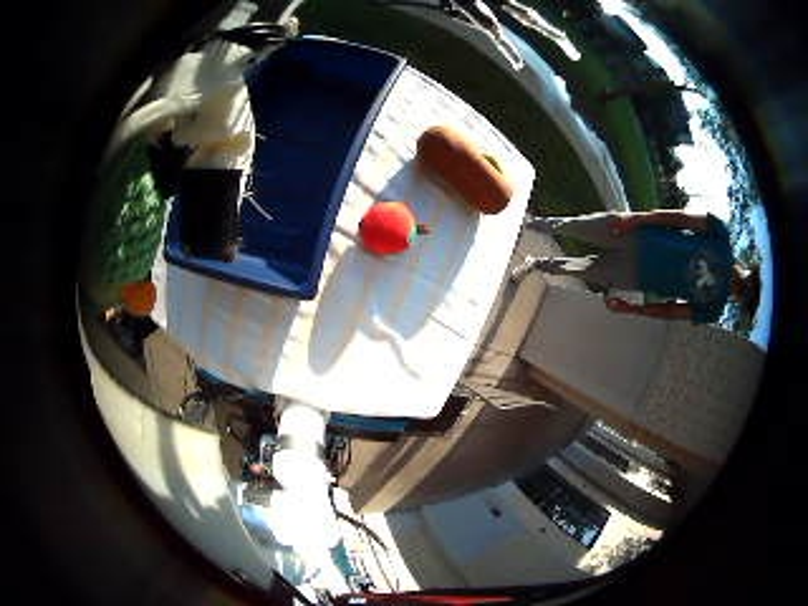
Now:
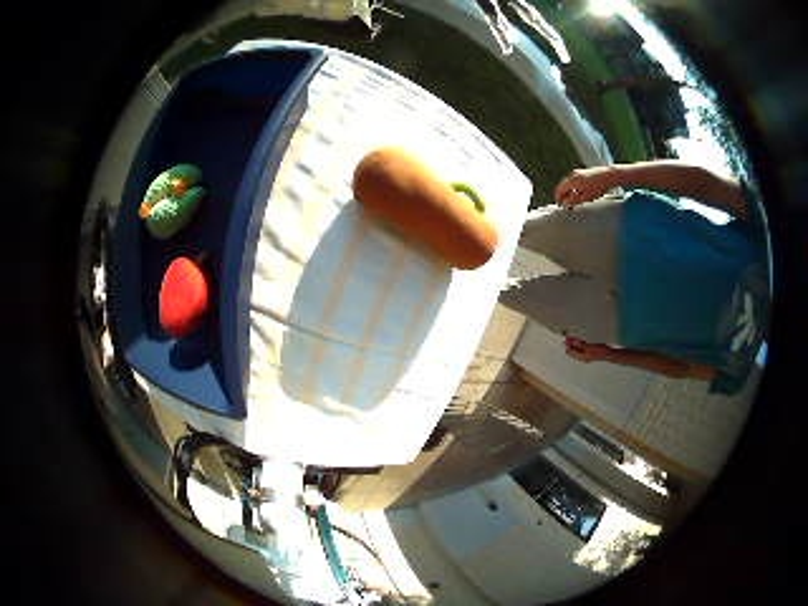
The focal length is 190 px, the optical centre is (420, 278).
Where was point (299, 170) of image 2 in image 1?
[375, 135]
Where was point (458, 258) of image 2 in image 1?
[485, 203]
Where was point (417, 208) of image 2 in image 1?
[461, 161]
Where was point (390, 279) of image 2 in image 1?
[434, 218]
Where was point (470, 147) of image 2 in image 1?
[489, 138]
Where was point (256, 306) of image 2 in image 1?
[336, 224]
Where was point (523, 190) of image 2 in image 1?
[527, 168]
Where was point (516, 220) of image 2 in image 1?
[523, 194]
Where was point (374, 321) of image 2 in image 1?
[422, 249]
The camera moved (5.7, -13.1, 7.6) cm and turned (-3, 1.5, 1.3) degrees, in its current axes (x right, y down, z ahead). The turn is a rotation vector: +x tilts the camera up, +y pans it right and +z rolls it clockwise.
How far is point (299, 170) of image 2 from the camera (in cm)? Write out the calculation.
Match in image 1: (375, 135)
Lens distortion: too large to triangulate
Depth ≈ 18.7 cm
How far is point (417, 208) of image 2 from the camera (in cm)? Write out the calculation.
Match in image 1: (461, 161)
Lens distortion: too large to triangulate
Depth ≈ 18.3 cm
